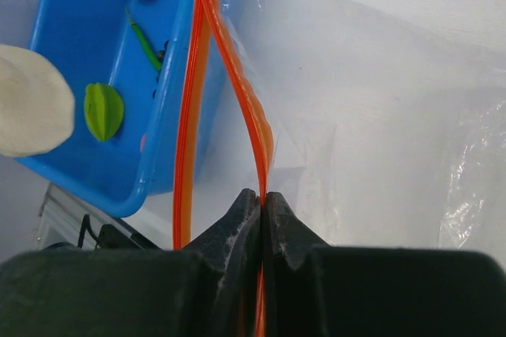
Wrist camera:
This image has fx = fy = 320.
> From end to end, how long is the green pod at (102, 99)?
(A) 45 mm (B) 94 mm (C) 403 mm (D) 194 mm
B
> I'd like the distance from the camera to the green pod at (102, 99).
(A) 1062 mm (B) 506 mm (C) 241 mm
B
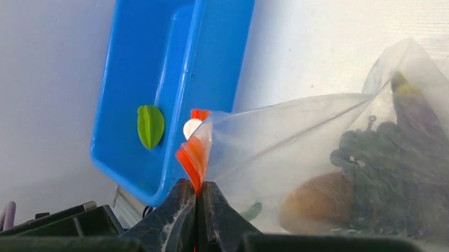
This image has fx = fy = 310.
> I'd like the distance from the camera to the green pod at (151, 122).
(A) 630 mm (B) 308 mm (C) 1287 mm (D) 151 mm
A
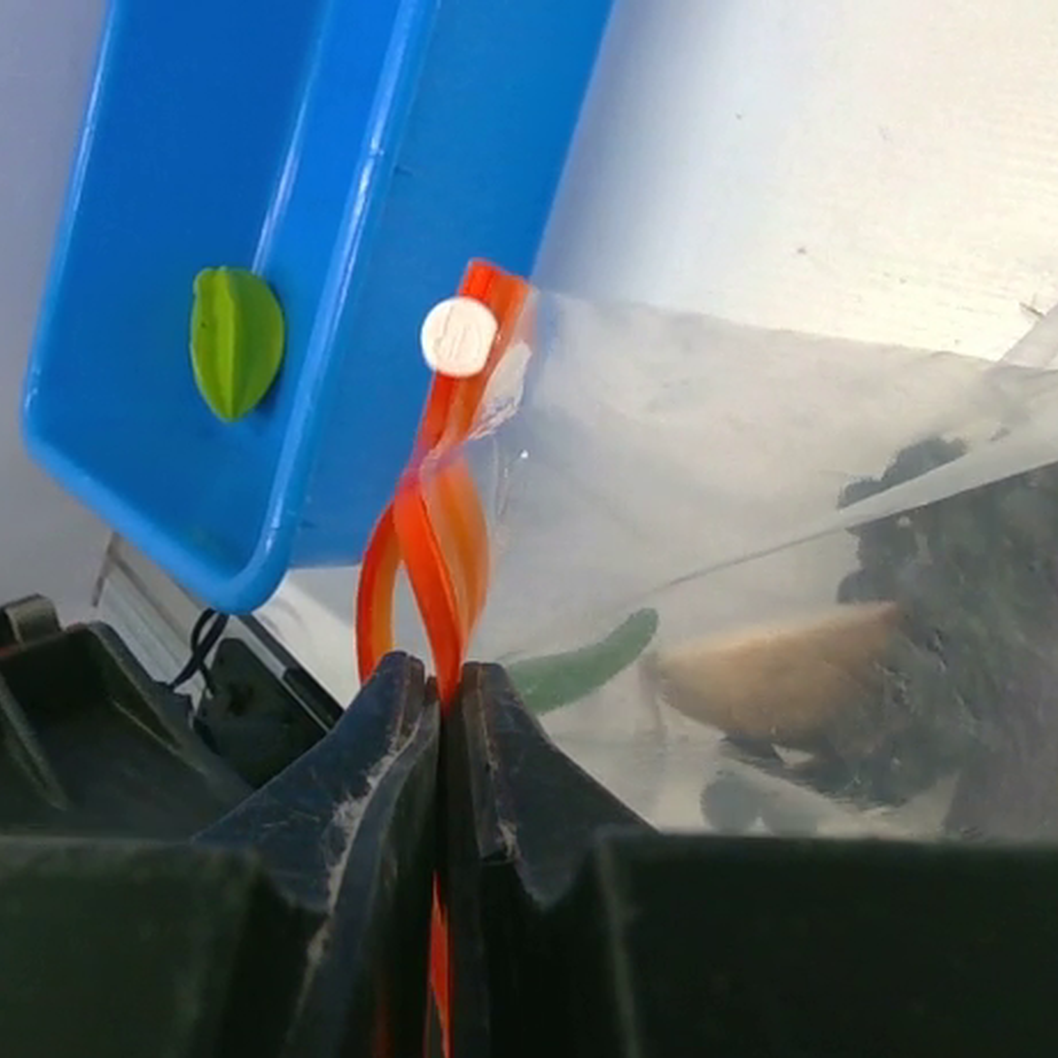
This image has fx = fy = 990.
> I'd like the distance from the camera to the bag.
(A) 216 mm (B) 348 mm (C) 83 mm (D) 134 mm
B
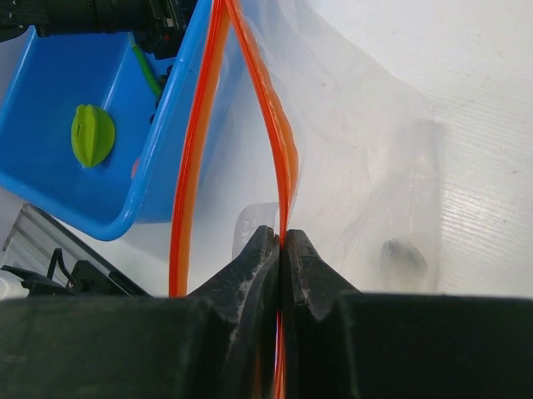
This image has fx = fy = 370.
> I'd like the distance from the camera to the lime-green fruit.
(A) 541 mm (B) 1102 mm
A
